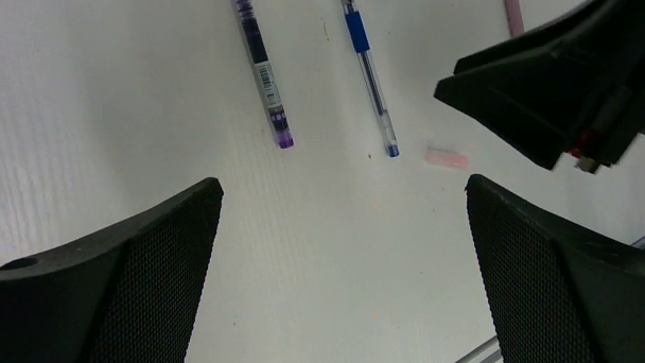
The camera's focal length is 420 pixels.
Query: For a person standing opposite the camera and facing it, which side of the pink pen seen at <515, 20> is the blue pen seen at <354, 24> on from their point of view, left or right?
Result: right
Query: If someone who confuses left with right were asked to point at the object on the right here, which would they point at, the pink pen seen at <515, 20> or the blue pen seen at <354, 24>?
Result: the blue pen
